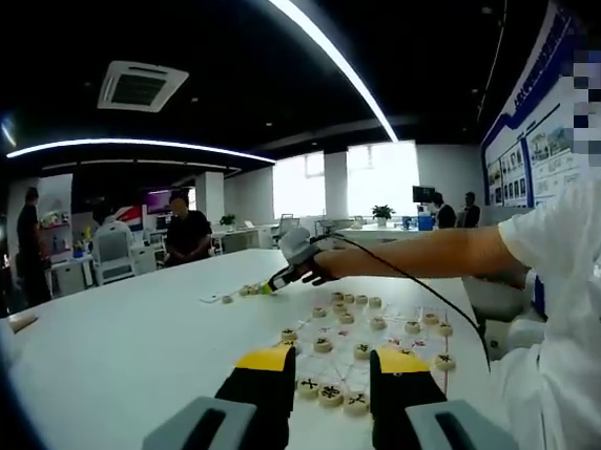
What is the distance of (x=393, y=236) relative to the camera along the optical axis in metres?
2.180

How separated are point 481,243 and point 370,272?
0.235 metres

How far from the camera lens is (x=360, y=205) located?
15.948 ft

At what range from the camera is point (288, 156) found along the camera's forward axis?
5.930m

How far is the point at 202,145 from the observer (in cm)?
410.0

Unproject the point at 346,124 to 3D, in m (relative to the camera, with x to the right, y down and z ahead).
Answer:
(0.848, -2.019, 4.044)

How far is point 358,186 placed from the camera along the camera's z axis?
4.886 meters

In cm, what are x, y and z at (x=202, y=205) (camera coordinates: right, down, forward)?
(-294.8, -64.8, 622.8)

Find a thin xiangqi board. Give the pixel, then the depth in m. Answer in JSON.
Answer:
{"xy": [344, 368], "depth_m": 0.237}

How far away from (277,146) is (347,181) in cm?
179.4

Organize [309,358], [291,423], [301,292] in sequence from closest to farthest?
[291,423], [309,358], [301,292]

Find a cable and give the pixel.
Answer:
(415, 280)

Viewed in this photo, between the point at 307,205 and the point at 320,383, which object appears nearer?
the point at 320,383

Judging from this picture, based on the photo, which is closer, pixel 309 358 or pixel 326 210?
pixel 309 358

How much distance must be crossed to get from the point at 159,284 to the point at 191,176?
682.4cm

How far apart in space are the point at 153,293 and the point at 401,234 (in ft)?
7.076

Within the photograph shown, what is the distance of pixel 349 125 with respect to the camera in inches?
158.33

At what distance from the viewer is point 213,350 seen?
292mm

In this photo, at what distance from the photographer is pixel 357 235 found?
244.9cm
